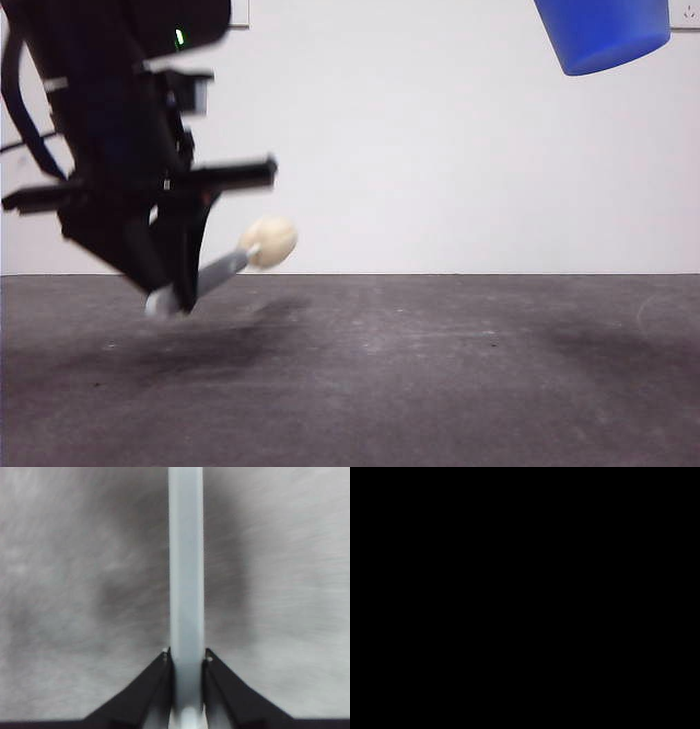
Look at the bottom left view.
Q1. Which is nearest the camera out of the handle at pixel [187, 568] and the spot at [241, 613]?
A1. The handle at pixel [187, 568]

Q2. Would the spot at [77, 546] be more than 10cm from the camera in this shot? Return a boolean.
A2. True

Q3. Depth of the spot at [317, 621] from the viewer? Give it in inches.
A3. Around 7.5in

